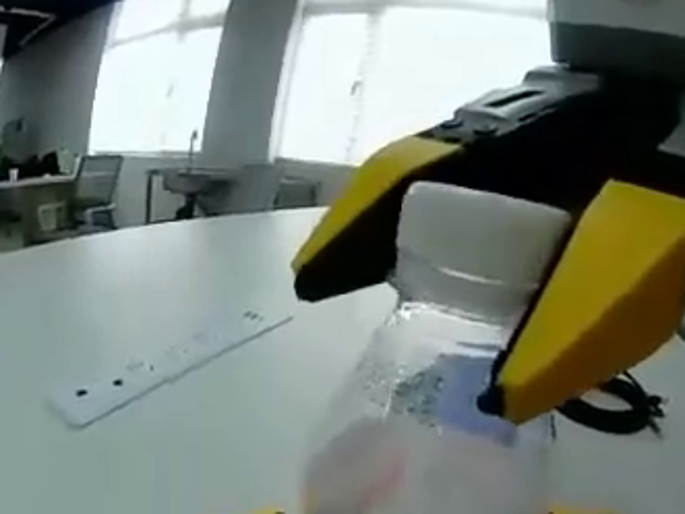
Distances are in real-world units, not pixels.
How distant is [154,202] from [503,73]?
252.8 cm

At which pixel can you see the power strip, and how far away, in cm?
(164, 363), 35.2 cm

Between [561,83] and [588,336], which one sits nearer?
[588,336]

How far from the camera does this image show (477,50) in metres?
2.345

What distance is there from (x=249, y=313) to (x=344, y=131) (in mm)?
2450

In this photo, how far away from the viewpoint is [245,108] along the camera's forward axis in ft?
9.898

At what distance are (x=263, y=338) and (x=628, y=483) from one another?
35.5cm

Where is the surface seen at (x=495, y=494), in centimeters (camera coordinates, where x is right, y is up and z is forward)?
(2.6, -4.1, 6.5)

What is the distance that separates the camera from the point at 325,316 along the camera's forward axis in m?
0.518

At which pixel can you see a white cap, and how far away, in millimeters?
(468, 231), 67 millimeters

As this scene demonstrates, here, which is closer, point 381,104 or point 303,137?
point 381,104

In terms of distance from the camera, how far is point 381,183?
0.105 metres

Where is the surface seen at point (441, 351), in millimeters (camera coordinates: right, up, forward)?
(17, -16, 70)

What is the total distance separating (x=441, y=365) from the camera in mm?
69

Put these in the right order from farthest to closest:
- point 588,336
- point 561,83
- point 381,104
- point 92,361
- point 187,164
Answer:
point 187,164 → point 381,104 → point 92,361 → point 561,83 → point 588,336

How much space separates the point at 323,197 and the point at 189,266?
7.270 ft

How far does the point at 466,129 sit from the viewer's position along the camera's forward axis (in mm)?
118

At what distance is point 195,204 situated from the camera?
9.925 feet

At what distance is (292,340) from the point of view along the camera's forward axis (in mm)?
434
